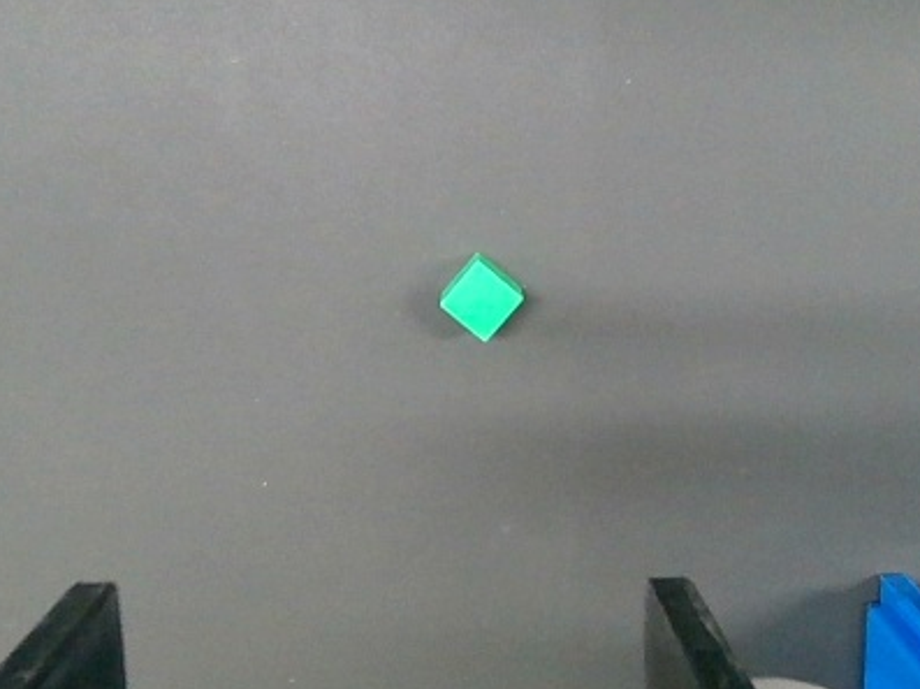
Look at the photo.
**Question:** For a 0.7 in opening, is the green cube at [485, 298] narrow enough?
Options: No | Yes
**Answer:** No

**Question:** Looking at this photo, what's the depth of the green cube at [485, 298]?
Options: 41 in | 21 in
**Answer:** 21 in

